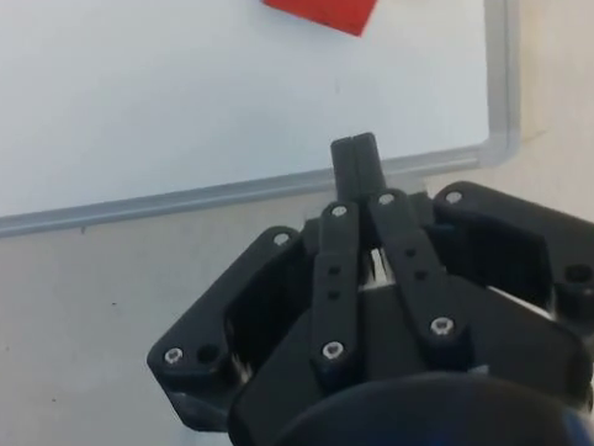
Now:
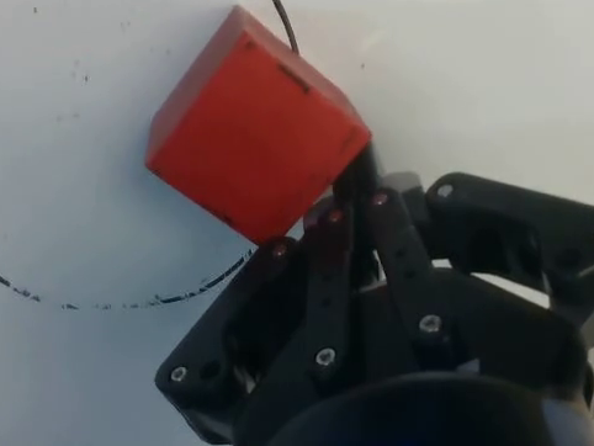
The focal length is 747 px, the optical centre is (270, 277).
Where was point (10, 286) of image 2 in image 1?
out of view
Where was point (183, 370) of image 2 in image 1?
moved
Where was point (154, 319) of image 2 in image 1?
out of view
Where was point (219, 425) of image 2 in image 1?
moved
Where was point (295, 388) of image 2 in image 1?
moved
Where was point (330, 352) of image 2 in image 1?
moved
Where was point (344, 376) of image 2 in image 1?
moved
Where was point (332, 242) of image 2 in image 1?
moved
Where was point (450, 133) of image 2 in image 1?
out of view
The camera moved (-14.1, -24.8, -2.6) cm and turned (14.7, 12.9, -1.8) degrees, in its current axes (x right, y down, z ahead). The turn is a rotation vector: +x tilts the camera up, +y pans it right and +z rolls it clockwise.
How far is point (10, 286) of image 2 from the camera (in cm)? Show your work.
Same point in image 1: out of view, so can't triangulate
Depth ≈ 29.7 cm
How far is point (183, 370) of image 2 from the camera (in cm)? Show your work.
Same point in image 1: it moved, so can't triangulate
Depth ≈ 16.5 cm
